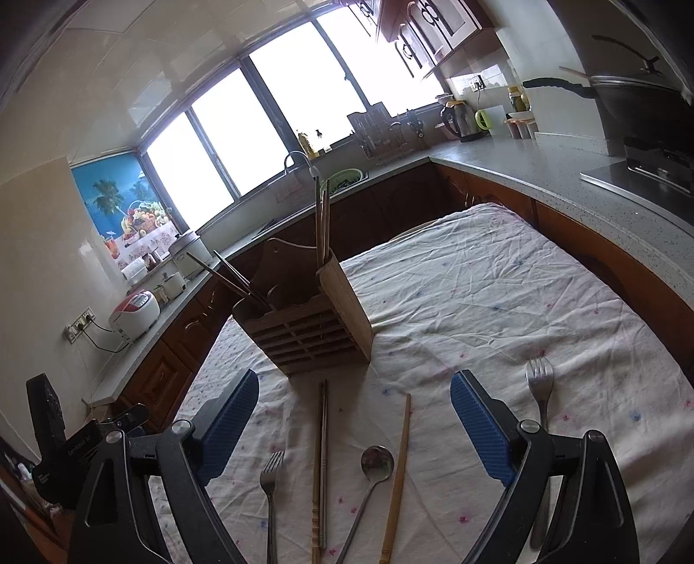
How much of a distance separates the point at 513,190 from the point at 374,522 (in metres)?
0.687

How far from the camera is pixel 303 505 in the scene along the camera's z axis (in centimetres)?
20.6

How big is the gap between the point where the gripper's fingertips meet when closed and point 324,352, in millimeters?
224

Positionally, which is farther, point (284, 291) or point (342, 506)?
point (284, 291)

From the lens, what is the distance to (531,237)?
14.77 inches

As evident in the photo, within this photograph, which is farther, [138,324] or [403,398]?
[138,324]

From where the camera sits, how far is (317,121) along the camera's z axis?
5.682 feet

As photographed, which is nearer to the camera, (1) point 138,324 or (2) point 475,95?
(1) point 138,324

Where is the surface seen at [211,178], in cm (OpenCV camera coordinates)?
(-126.4, -106.2, 197.3)

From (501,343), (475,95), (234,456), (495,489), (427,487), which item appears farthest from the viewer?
(475,95)

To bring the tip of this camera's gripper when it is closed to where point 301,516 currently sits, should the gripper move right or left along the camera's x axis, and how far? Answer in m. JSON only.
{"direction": "left", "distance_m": 0.052}

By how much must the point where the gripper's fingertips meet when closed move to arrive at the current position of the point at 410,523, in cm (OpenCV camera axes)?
(4.6, 14.7, 2.6)

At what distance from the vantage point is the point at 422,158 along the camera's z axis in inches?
47.80

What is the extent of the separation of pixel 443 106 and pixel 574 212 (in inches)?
68.53

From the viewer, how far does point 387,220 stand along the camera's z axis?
1.403 meters

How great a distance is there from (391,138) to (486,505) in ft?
5.872

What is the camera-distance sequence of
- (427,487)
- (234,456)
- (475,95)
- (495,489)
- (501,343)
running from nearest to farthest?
(495,489)
(427,487)
(501,343)
(234,456)
(475,95)

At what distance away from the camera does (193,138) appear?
175.2 centimetres

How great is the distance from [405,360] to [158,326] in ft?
4.184

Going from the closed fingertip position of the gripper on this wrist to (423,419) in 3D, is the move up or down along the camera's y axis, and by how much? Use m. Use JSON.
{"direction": "down", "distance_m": 0.083}

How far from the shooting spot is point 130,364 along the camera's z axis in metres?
0.800

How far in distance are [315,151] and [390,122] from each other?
580 millimetres

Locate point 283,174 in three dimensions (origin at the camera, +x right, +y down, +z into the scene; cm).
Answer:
(-56.0, -100.1, 194.9)

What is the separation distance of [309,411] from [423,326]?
0.606 ft

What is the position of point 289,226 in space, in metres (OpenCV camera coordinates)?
(-0.354, -0.403, 1.445)

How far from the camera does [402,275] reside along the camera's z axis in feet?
1.554

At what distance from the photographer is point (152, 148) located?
174.7 cm
